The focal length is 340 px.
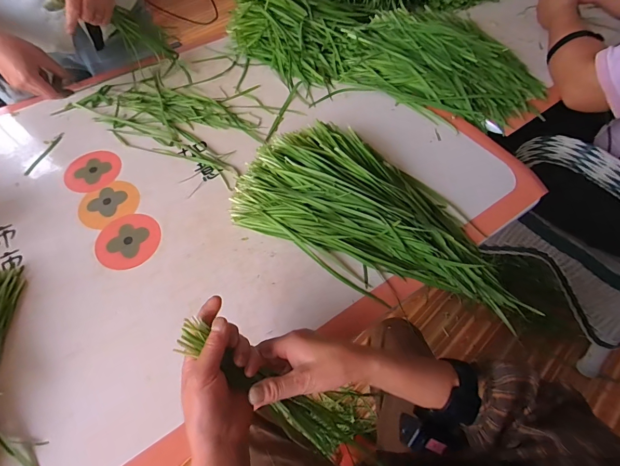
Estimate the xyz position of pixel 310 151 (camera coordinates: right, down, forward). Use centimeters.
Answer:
(0.0, -12.8, 53.8)

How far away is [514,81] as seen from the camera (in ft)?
2.206

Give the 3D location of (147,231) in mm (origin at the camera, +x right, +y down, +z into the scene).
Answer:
(-249, -2, 526)

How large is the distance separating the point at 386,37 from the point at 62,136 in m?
0.675

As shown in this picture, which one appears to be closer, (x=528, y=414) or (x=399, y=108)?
(x=528, y=414)

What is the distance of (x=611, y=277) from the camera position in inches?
34.05

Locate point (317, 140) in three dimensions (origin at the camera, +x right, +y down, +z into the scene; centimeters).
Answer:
(1.3, -15.4, 57.1)

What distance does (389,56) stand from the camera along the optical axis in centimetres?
68.7

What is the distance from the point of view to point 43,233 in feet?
1.753

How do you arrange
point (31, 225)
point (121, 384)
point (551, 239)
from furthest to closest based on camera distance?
point (551, 239)
point (31, 225)
point (121, 384)

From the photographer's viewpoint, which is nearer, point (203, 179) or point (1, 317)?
point (1, 317)

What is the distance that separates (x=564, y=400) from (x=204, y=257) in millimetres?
456

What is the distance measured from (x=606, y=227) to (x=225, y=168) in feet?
2.963

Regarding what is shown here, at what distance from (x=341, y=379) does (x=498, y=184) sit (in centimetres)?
42.6

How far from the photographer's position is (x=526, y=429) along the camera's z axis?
1.050 feet

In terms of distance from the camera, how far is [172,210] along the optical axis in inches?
21.62

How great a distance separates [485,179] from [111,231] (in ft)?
1.995

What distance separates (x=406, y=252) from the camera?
47.5 cm

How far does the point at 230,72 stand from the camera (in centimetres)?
75.5

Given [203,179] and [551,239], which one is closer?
[203,179]

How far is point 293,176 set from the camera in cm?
52.9

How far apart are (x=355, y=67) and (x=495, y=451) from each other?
67.1 centimetres

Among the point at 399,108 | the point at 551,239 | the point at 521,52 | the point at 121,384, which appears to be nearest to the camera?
the point at 121,384
